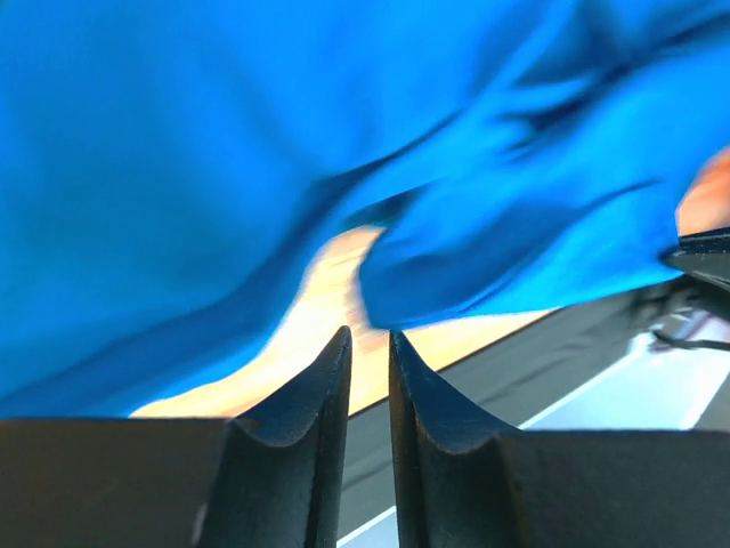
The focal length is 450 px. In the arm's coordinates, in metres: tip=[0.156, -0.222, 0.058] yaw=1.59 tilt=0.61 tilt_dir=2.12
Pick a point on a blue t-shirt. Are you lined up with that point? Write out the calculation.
Blue t-shirt: pixel (191, 143)
Spot straight below the gripper: (306, 269)
Error right in the picture ≈ -0.035 m
Error up in the picture ≈ 0.058 m
Picture right, in the arm's axes = (cos(yaw), sin(yaw)) = (cos(1.59), sin(1.59)) = (-0.019, 1.000)
Picture up, in the arm's axes = (-sin(yaw), cos(yaw)) = (-1.000, -0.019)
Move = error right × picture right + error up × picture up = -0.035 × (-0.019, 1.000) + 0.058 × (-1.000, -0.019) = (-0.057, -0.036) m
Goal = tip + move = (0.156, -0.222) + (-0.057, -0.036) = (0.099, -0.258) m
Length of the move = √((-0.057)² + (-0.036)²) = 0.067 m
Lined up (within 0.02 m)? 0.067 ≥ 0.02, so no
